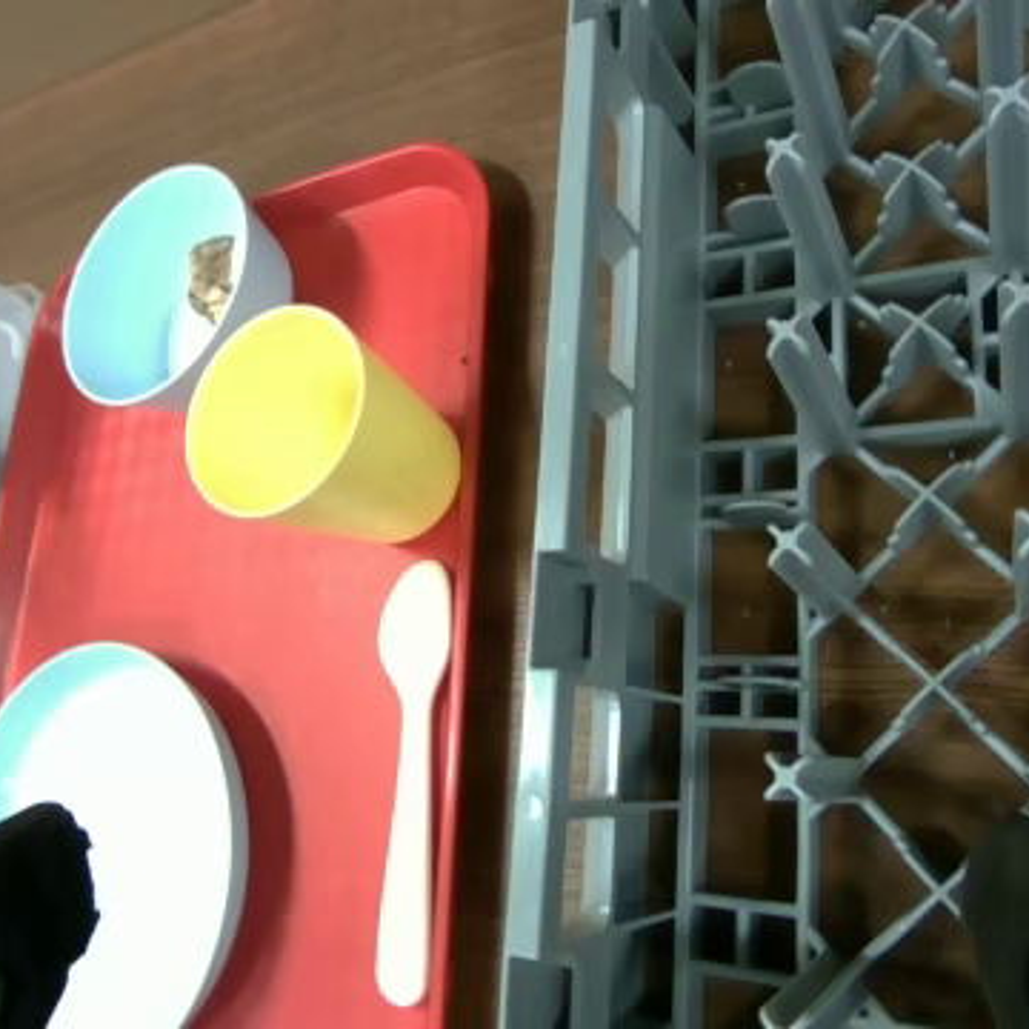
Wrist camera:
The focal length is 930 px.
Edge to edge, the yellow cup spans 95 mm.
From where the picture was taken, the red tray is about 410 mm away.
